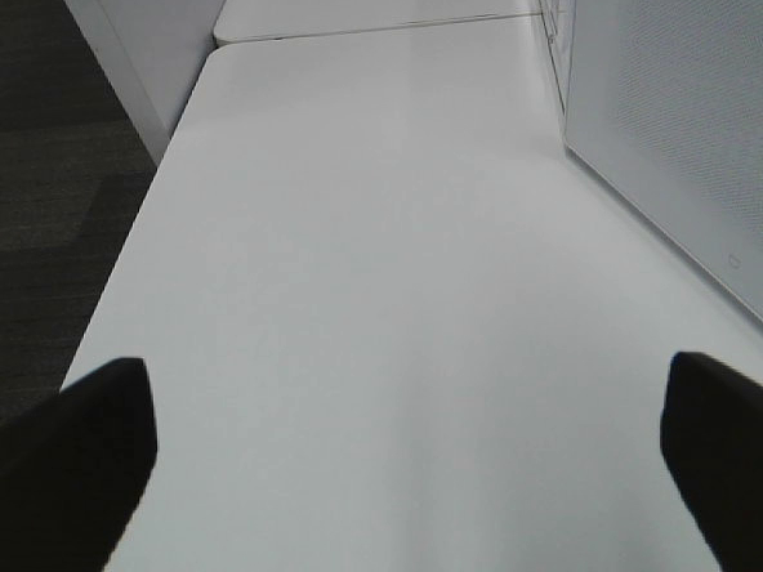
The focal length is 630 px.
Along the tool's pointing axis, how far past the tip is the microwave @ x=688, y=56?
About 0.270 m along the axis.
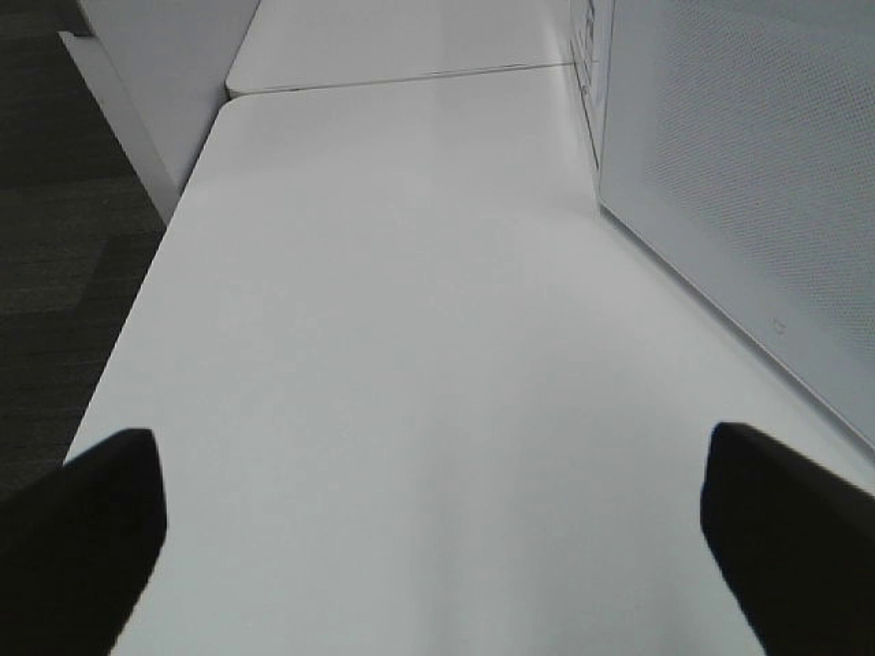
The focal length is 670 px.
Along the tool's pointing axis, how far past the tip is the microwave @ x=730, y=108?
About 0.269 m along the axis.
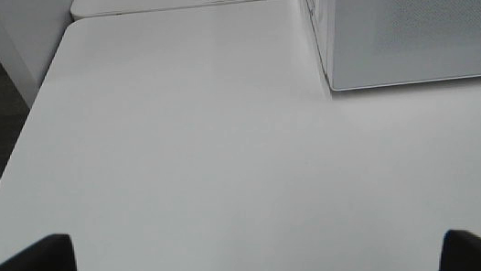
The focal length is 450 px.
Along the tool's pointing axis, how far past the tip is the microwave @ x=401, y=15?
About 0.362 m along the axis.
